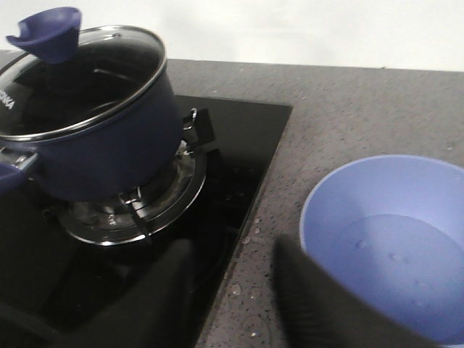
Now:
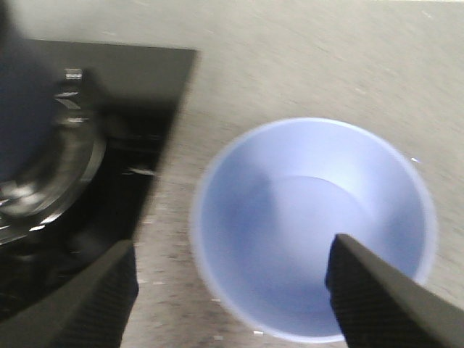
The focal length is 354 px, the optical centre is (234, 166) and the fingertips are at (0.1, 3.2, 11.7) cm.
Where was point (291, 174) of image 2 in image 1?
[383, 211]
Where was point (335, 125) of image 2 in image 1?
[422, 161]
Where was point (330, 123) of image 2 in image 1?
[418, 159]
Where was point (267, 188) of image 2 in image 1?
[360, 224]
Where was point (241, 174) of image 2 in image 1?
[333, 207]
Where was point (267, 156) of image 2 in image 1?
[358, 192]
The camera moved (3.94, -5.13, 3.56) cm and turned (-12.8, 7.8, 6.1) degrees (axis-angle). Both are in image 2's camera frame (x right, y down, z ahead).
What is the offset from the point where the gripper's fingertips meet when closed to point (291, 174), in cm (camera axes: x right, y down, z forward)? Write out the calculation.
Same point in image 1: (383, 211)
Lens distortion: small
With the camera's turn undone = (383, 211) rotated by (12.8, -7.8, -6.1) degrees = (329, 118)
Disparity in y = 118 − 174 = -56 px
Pixels from centre = 118 − 166 = -48 px
Depth = (focal length × move down − pixels from centre × move ahead) / disparity = (354 × (-5.13) − (-48) × 3.56) / (-56) = (-1816.02 − (-170.88)) / (-56) = -1645.14 / (-56) = 29.4 cm
Right of the camera = (x − centre x) × depth / focal length = (291 − 234) × 29.4 / 354 = 4.7 cm
Down from the camera = (y − centre y) × depth / focal length = (174 − 166) × 29.4 / 354 = 0.7 cm
Offset = (right, down, depth) − fingertips = (4.7, 0.7, 29.4) − (0.1, 3.2, 11.7) = (4.6, -2.5, 17.7) cm
If I closed now, would that point be between the fingertips? no
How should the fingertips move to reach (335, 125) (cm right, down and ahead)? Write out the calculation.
Same point in image 1: (422, 161)
Lens distortion: small
With the camera's turn undone = (422, 161) rotated by (12.8, -7.8, -6.1) degrees = (363, 66)
Disparity in y = 66 − 125 = -59 px
Pixels from centre = 66 − 166 = -100 px
Depth = (focal length × move down − pixels from centre × move ahead) / disparity = (354 × (-5.13) − (-100) × 3.56) / (-59) = (-1816.02 − (-356)) / (-59) = -1460.02 / (-59) = 24.7 cm
Right of the camera = (x − centre x) × depth / focal length = (335 − 234) × 24.7 / 354 = 7.0 cm
Down from the camera = (y − centre y) × depth / focal length = (125 − 166) × 24.7 / 354 = -2.9 cm
Offset = (right, down, depth) − fingertips = (7.0, -2.9, 24.7) − (0.1, 3.2, 11.7) = (6.9, -6.1, 13.0) cm
If I closed now, would that point be between the fingertips? no
